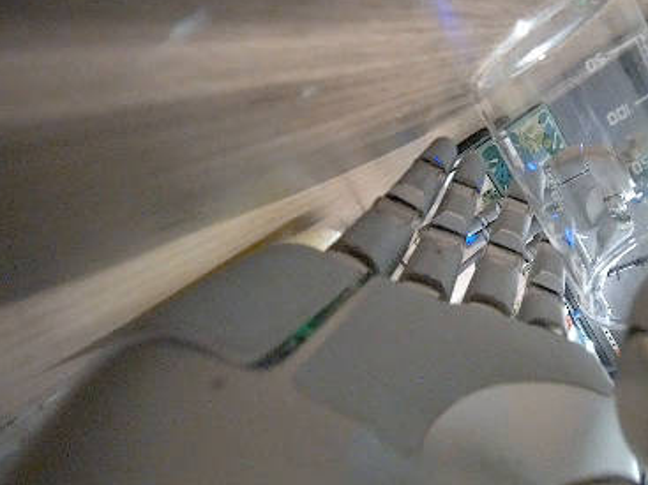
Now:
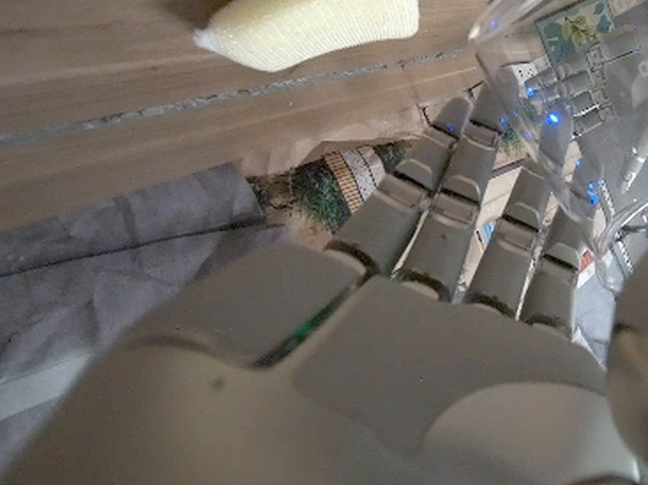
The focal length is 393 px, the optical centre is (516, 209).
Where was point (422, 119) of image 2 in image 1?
hidden
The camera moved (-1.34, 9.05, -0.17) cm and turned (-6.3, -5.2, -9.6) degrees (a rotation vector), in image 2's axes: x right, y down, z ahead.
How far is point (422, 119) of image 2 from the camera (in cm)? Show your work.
Match in image 1: hidden, so can't triangulate
Depth by eye ≈ 76.8 cm
